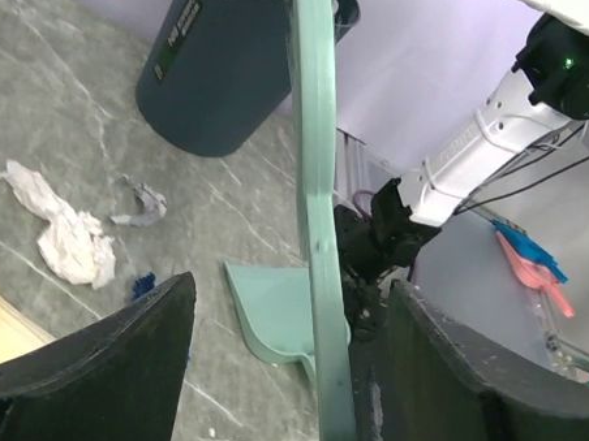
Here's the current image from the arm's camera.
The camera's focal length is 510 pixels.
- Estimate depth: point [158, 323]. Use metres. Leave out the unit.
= 0.109
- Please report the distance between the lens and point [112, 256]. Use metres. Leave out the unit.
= 0.496
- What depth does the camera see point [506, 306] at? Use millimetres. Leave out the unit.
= 910
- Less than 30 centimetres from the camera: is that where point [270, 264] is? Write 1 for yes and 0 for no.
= 0
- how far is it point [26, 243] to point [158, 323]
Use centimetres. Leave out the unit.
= 41.7
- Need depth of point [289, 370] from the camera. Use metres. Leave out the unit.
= 0.558
